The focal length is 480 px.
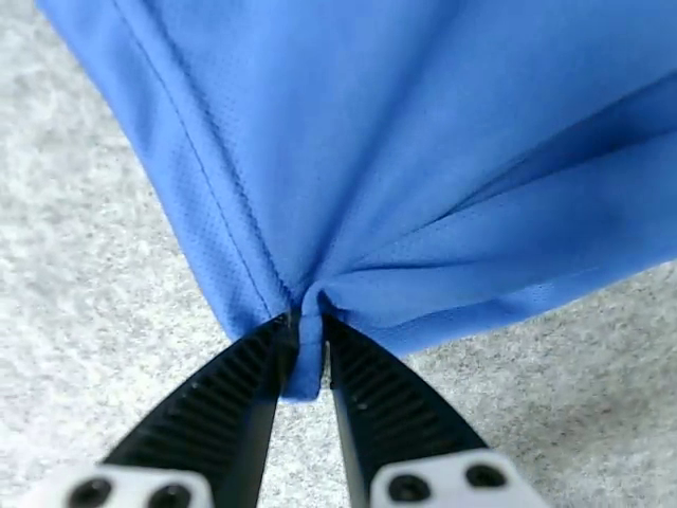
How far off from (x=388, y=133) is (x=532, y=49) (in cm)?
3.8

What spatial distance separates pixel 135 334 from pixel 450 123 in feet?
0.382

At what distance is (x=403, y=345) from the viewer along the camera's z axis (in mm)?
144

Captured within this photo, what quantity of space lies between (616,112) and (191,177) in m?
0.108

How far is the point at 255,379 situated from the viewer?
0.331ft

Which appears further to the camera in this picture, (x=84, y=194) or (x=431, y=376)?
(x=431, y=376)

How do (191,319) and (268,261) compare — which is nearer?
(268,261)

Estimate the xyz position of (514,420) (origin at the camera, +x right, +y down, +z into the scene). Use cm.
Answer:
(7.1, 6.5, 18.2)

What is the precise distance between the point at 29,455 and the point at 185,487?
5.91 inches

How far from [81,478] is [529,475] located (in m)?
0.182

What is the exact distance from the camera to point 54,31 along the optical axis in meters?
0.114

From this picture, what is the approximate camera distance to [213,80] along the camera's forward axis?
4.57 inches

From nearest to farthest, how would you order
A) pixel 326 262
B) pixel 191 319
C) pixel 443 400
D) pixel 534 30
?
pixel 443 400, pixel 534 30, pixel 326 262, pixel 191 319

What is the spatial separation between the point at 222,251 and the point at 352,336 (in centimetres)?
4.3

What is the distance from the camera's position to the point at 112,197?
0.135 metres

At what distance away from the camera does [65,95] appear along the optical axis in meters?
0.122

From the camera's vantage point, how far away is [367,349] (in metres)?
0.109

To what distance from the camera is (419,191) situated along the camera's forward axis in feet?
0.414

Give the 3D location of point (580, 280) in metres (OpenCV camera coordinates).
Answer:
(0.071, 0.009, 0.135)

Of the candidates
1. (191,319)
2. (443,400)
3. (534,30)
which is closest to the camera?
(443,400)

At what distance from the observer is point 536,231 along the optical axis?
0.129 meters

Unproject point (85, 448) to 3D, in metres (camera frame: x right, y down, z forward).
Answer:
(-0.091, 0.075, 0.181)
